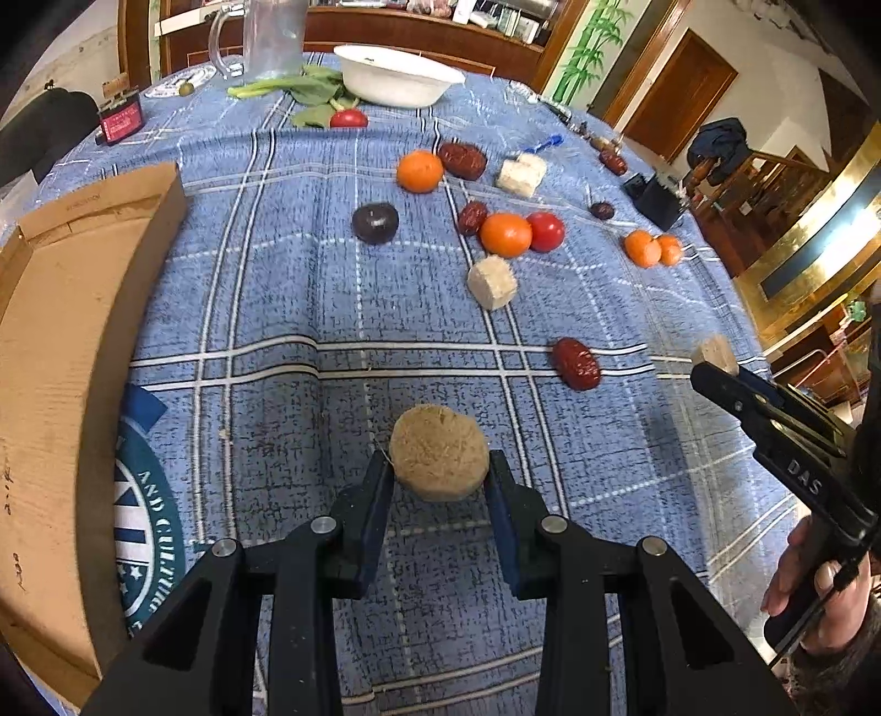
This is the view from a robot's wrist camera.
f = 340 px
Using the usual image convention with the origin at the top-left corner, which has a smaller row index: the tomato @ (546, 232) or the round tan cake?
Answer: the tomato
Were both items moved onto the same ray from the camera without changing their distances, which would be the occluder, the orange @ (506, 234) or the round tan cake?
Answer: the round tan cake
